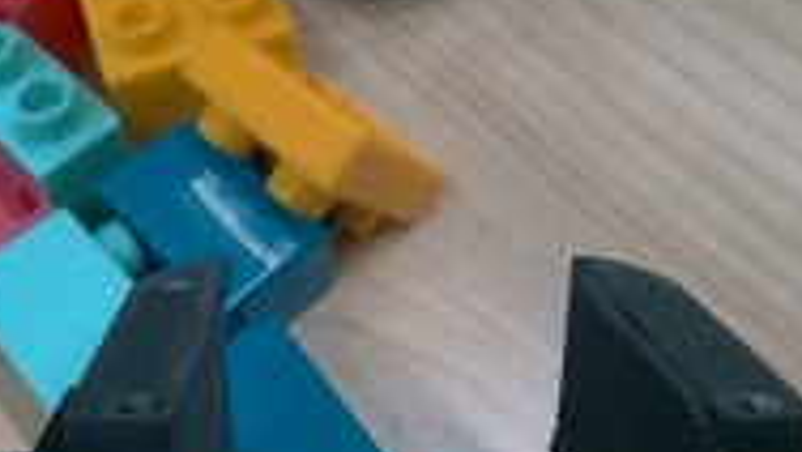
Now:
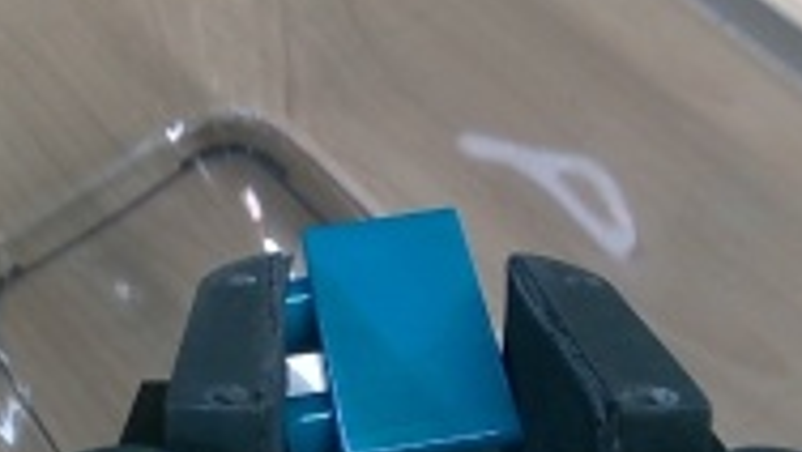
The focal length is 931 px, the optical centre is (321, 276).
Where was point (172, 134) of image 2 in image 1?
out of view
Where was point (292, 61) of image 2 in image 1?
out of view
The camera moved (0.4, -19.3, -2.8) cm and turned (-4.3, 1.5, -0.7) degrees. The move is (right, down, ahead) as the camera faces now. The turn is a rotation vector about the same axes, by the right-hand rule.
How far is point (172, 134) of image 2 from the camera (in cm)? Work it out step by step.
In image 1: out of view, so can't triangulate
Depth ~ 29.3 cm
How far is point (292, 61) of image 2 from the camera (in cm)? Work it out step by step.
In image 1: out of view, so can't triangulate
Depth ~ 27.9 cm
